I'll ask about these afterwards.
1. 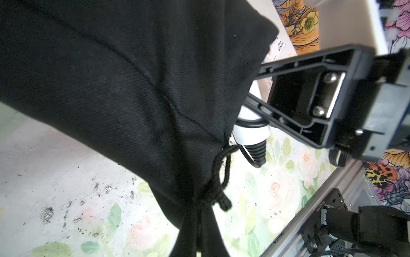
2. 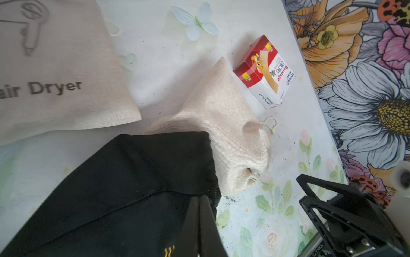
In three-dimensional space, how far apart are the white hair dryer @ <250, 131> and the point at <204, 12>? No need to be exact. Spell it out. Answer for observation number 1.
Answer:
Eighty-nine millimetres
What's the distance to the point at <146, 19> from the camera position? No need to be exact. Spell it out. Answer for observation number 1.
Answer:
Sixty-four millimetres
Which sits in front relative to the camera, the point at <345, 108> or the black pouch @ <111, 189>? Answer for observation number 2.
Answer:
The black pouch @ <111, 189>
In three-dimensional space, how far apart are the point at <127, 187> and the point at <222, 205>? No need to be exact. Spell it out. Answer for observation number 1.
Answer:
One hundred ninety millimetres
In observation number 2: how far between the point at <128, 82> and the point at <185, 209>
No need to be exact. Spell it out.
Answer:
Two hundred twenty-seven millimetres
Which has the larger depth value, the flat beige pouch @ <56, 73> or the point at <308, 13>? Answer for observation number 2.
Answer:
The point at <308, 13>
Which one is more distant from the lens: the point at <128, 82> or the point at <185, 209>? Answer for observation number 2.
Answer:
The point at <128, 82>
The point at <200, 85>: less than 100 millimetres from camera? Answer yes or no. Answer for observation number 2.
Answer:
No
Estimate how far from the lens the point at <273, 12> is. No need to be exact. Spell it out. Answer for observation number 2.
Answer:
Four hundred fifty-eight millimetres
